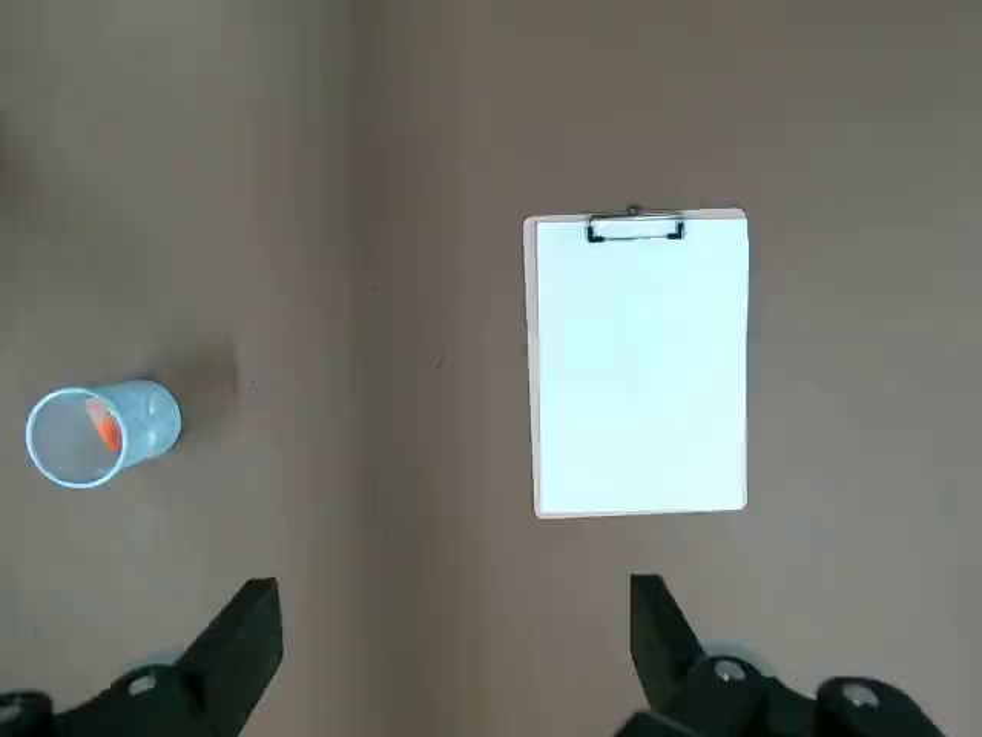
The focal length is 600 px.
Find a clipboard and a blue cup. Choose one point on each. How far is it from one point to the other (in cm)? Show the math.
Clipboard: at (640, 366), depth ~ 60.4 cm
Blue cup: at (100, 435), depth ~ 57.7 cm
Gap in the image plane ~ 53.9 cm
Depth gap = 60.4 - 57.7 = 2.7 cm
Total distance = sqrt(gap in the image plane**2 + depth gap**2) = sqrt(53.9**2 + 2.7**2) = 54.0 cm
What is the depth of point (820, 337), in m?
0.60
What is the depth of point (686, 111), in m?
0.58
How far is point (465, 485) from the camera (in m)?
0.62
